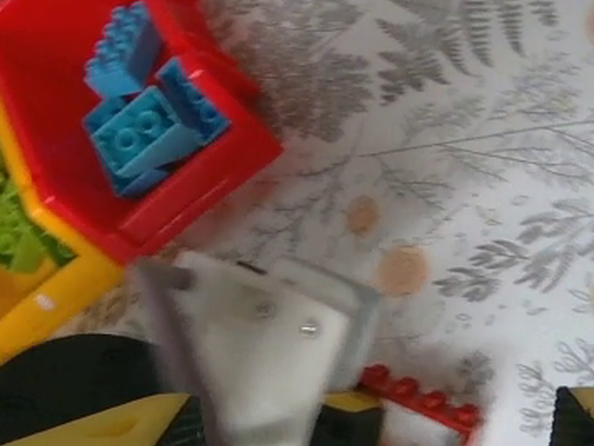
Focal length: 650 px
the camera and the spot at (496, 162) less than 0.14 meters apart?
No

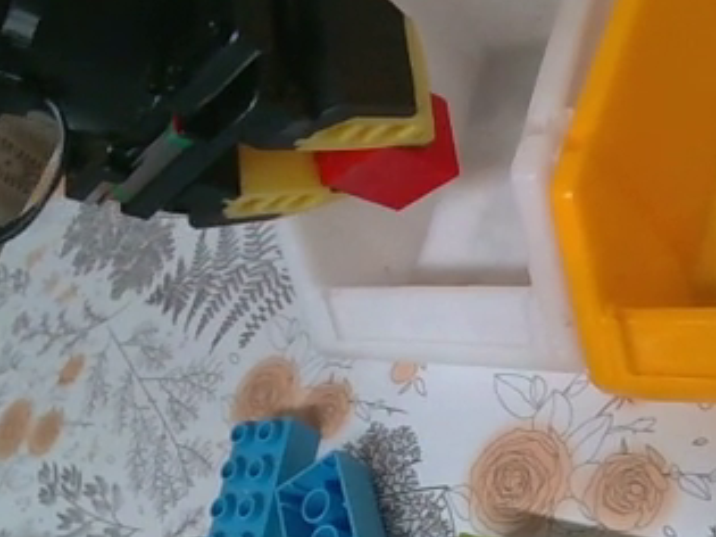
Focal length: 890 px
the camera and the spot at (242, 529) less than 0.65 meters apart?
Yes

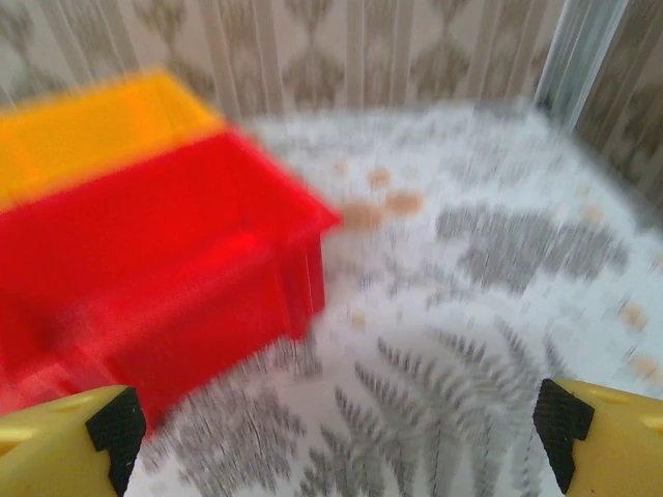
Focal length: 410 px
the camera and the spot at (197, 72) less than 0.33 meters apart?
No

